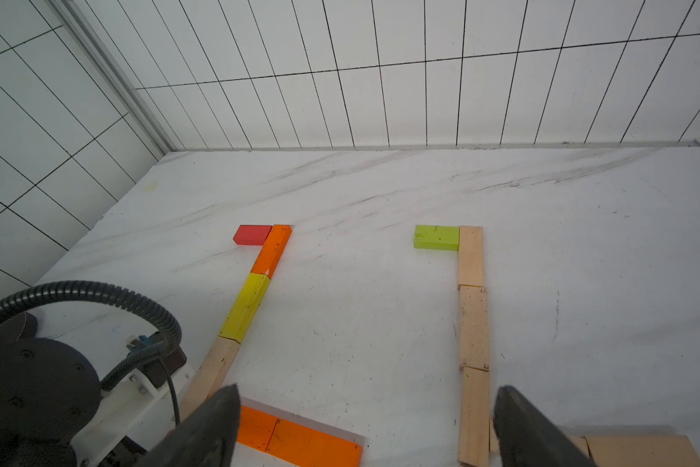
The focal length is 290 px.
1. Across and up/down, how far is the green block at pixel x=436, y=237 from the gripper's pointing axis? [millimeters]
The gripper should go 94 millimeters to the right and 92 millimeters down.
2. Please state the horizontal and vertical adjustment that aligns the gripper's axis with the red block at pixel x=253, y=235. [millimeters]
The in-plane displacement from the gripper axis to the red block at pixel x=253, y=235 amounts to 183 millimeters to the left and 119 millimeters down.
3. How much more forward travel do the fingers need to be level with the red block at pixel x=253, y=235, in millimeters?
Approx. 351 millimeters.
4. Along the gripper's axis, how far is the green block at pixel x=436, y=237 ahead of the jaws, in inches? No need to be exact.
12 inches or so.
